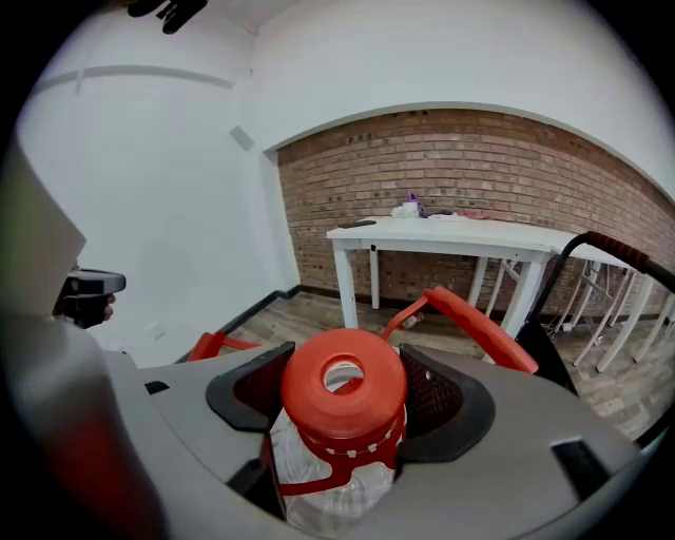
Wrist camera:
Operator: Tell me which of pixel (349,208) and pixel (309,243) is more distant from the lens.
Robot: Pixel (309,243) is farther.
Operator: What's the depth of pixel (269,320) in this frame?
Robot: Pixel (269,320) sits about 129.1 cm away.
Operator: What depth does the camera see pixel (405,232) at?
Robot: It's roughly 48.9 cm from the lens.
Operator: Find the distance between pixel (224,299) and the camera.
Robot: That's 111.3 cm.
